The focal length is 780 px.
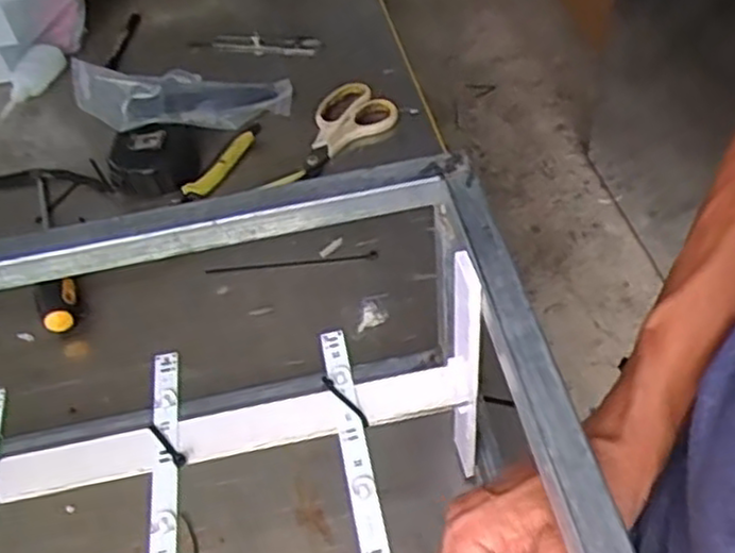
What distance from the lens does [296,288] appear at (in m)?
0.647

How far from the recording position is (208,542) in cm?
50.9

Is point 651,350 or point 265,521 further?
point 265,521

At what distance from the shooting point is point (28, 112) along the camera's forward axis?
820 mm

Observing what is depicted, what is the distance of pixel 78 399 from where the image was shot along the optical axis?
23.56 inches

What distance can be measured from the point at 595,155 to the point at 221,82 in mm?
1197

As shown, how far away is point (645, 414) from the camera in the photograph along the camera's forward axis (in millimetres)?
351

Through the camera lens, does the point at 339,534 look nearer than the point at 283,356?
Yes

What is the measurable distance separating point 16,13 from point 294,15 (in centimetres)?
36.6

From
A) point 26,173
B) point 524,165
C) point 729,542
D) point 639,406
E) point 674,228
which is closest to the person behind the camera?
point 729,542

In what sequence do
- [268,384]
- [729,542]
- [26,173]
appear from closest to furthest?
1. [729,542]
2. [268,384]
3. [26,173]

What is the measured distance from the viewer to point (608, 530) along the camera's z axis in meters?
0.290

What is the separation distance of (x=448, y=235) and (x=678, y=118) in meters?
1.619

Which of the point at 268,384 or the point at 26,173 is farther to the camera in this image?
the point at 26,173

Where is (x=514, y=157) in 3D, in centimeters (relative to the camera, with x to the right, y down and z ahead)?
(35.2, -28.3, 184.5)

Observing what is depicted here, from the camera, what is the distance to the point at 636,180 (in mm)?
1749

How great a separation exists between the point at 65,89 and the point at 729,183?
70.8 cm

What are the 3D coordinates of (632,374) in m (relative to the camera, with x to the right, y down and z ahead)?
(0.124, 0.046, 0.359)

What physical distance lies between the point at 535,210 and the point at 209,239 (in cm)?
137.2

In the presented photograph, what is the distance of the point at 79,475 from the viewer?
0.436 meters

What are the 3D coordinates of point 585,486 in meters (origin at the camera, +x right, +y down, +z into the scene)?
(0.086, 0.082, 0.302)

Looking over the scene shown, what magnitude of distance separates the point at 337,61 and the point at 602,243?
922 millimetres

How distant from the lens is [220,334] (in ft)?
2.028
